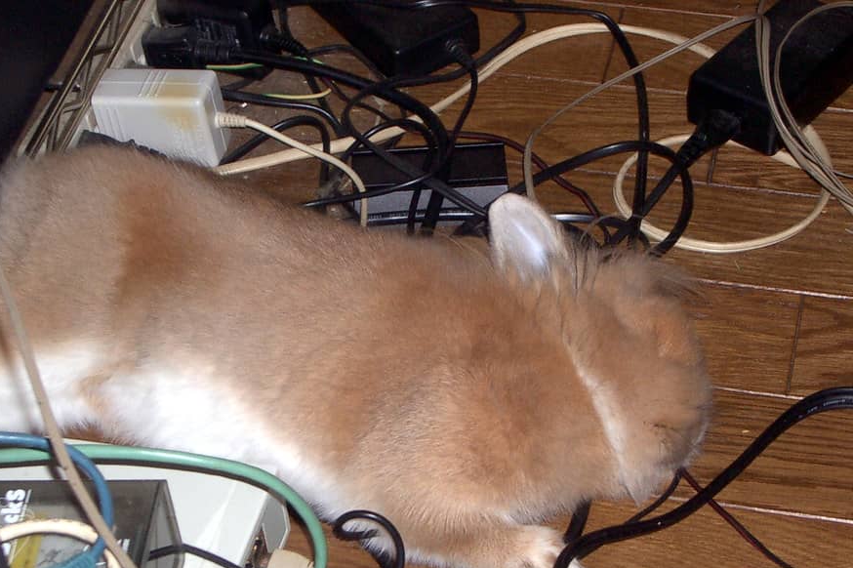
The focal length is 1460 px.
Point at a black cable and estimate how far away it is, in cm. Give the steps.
Pixel: (594, 158)
Edges: (459, 229), (688, 172)
Size in pixels = √((688 − 459)² + (229 − 172)²) = 236 px
Real size ≈ 12.3 cm
Distance = focal length × real size / size in pixels = 1460 × 12.3 / 236 = 76.1 cm
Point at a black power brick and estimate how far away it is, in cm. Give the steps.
Pixel: (463, 177)
Edges: (354, 207), (507, 171)
Size in pixels = √((507 − 354)² + (207 − 171)²) = 157 px
Real size ≈ 8.3 cm
Distance = focal length × real size / size in pixels = 1460 × 8.3 / 157 = 77.2 cm
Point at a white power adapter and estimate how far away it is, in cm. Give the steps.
Pixel: (163, 112)
Edges: (94, 91), (227, 131)
Size in pixels = √((227 − 94)² + (131 − 91)²) = 139 px
Real size ≈ 7.6 cm
Distance = focal length × real size / size in pixels = 1460 × 7.6 / 139 = 79.8 cm
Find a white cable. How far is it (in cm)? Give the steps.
Pixel: (447, 100)
Edges: (220, 172), (703, 36)
Size in pixels = √((703 − 220)² + (172 − 36)²) = 502 px
Real size ≈ 29.1 cm
Distance = focal length × real size / size in pixels = 1460 × 29.1 / 502 = 84.6 cm
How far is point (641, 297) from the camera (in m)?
0.671
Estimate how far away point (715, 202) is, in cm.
78.5
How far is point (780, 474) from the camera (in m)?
0.687
